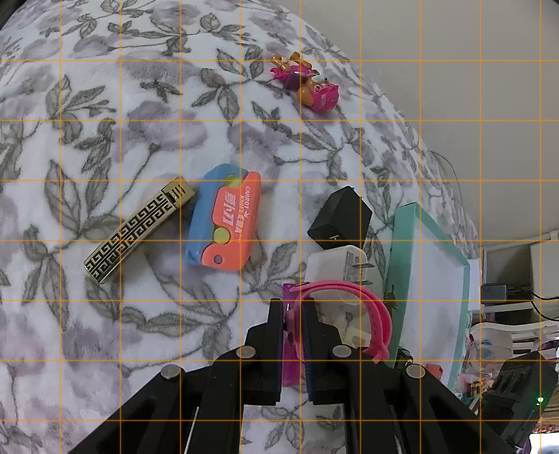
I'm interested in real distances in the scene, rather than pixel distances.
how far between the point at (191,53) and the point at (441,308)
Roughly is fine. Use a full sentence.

The distance separating the point at (191,53) and the point at (441,308) is roughly 476 mm.

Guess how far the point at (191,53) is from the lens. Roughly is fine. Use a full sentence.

The distance between the lens and the point at (191,53) is 183 mm.

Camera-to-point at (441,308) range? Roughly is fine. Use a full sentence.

Seen from the camera, the point at (441,308) lies at a depth of 306 mm.

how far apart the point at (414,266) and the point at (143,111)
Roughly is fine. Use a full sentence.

Measured point to point, the point at (414,266) and the point at (143,111) are 341 mm apart.

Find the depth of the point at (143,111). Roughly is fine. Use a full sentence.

Measured from the camera, the point at (143,111) is 152 mm away.

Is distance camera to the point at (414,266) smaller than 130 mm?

nope

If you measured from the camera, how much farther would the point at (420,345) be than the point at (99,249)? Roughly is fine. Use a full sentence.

The distance from the camera to the point at (420,345) exceeds that to the point at (99,249) by 153 mm.

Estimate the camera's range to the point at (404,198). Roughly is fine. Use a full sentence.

In this image, the depth of the point at (404,198) is roughly 300 mm.

